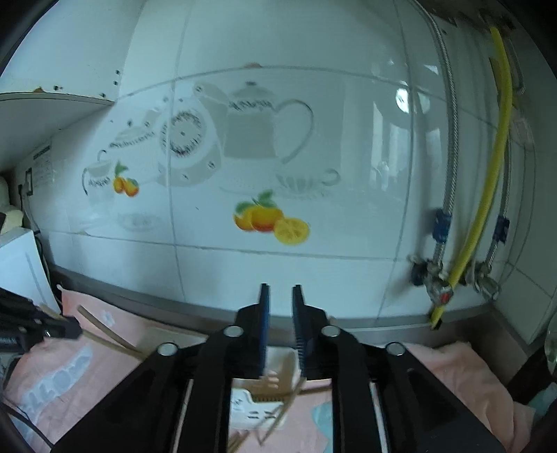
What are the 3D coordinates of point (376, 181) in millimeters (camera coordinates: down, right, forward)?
(-71, 125, 247)

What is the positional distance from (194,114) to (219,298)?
0.916 feet

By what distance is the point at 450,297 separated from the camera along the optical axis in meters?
0.211

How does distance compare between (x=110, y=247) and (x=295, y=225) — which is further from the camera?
(x=110, y=247)

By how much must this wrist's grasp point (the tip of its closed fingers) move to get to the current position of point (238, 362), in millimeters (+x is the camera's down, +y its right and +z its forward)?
(6, -14, -65)

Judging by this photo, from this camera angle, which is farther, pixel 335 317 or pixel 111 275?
pixel 111 275

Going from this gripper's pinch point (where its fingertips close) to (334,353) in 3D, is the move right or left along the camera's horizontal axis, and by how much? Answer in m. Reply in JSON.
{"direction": "right", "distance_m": 0.019}

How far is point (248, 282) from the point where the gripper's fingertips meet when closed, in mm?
190

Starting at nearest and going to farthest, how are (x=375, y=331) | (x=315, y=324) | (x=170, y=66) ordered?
1. (x=315, y=324)
2. (x=170, y=66)
3. (x=375, y=331)

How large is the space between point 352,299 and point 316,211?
14.9 centimetres

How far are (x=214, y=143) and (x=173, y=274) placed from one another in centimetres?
21.6

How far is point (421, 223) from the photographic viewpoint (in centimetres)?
25.8

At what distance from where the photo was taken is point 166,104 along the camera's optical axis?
9.16 inches

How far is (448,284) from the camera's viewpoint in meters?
0.213

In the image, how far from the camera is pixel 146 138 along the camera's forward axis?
250 millimetres

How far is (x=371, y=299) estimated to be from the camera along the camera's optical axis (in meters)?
0.305

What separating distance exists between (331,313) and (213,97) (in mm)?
358

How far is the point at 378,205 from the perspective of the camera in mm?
257

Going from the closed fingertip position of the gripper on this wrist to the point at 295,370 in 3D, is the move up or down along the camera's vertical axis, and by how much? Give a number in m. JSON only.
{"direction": "down", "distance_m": 0.117}

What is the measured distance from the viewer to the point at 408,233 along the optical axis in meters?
0.265

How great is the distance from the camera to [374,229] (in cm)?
26.8

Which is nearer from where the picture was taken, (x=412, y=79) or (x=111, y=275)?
(x=412, y=79)

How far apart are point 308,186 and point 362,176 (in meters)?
0.072

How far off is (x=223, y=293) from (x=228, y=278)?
1.21 inches

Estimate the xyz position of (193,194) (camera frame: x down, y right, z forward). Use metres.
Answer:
(-0.058, -0.115, 0.274)

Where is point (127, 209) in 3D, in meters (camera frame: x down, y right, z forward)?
(-0.045, -0.249, 0.291)

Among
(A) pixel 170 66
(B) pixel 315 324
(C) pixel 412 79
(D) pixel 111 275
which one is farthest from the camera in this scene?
(D) pixel 111 275
